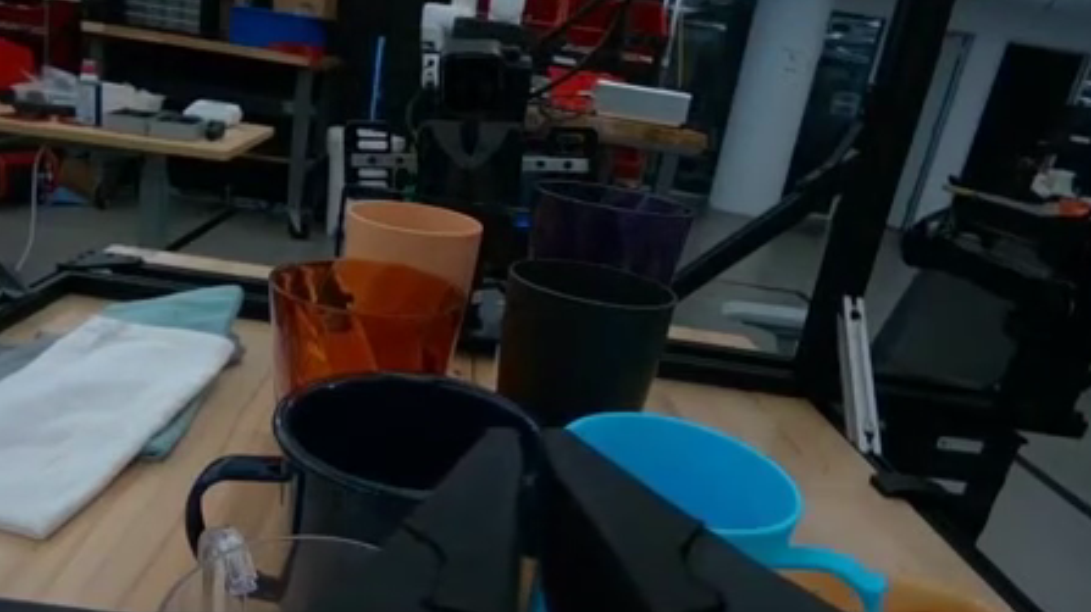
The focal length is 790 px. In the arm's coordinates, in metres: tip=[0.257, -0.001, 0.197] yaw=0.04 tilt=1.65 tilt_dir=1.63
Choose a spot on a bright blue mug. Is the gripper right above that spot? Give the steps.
Bright blue mug: at (704, 471)
Going straight down, the gripper lands: below the image
Offset right in the image: about 0.089 m
Offset up in the image: about 0.173 m
Image right, in the arm's axes = (cos(yaw), sin(yaw)) = (cos(0.04), sin(0.04)) = (0.999, 0.040)
Image up, in the arm's axes = (-sin(yaw), cos(yaw)) = (-0.040, 0.999)
Move = offset right * image right + offset up * image up = 0.089 * (0.999, 0.040) + 0.173 * (-0.040, 0.999) = (0.082, 0.176) m
New position = tip + move = (0.257, -0.001) + (0.082, 0.176) = (0.339, 0.175) m
Distance to move = sqrt(0.082^2 + 0.176^2) = 0.194 m
Lined up (within 0.02 m)? 0.194 >= 0.02, so no
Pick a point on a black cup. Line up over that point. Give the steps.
Black cup: at (586, 325)
Going straight down, the gripper lands: below the image
Offset right in the image: about 0.043 m
Offset up in the image: about 0.218 m
Image right, in the arm's axes = (cos(yaw), sin(yaw)) = (cos(0.04), sin(0.04)) = (0.999, 0.040)
Image up, in the arm's axes = (-sin(yaw), cos(yaw)) = (-0.040, 0.999)
Move = offset right * image right + offset up * image up = 0.043 * (0.999, 0.040) + 0.218 * (-0.040, 0.999) = (0.034, 0.220) m
New position = tip + move = (0.257, -0.001) + (0.034, 0.220) = (0.291, 0.219) m
Distance to move = sqrt(0.034^2 + 0.220^2) = 0.223 m
Already lined up (within 0.02 m)? 0.223 >= 0.02, so no
